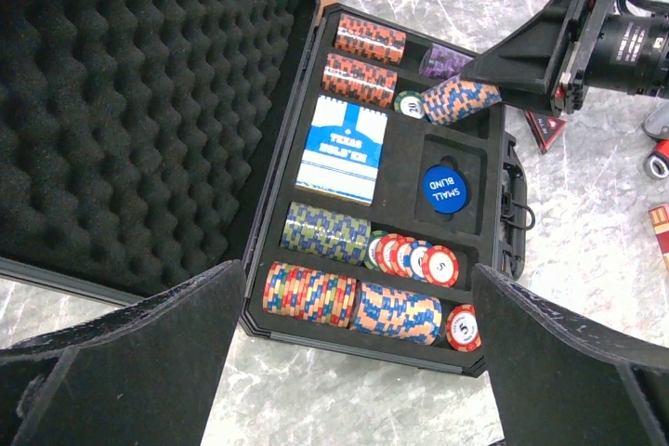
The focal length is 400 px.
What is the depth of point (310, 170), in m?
0.334
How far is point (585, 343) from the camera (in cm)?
7.7
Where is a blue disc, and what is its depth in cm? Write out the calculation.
Position in the image: (443, 183)
Edge pixels: (445, 166), (445, 213)
Apparent size = 213 - 166 = 47 px
Physical size ≈ 4.8 cm
Distance = focal length * physical size / apparent size = 400 * 4.8 / 47 = 40.9 cm
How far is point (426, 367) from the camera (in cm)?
32.8
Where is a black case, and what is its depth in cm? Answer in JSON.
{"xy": [38, 248], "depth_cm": 19.1}
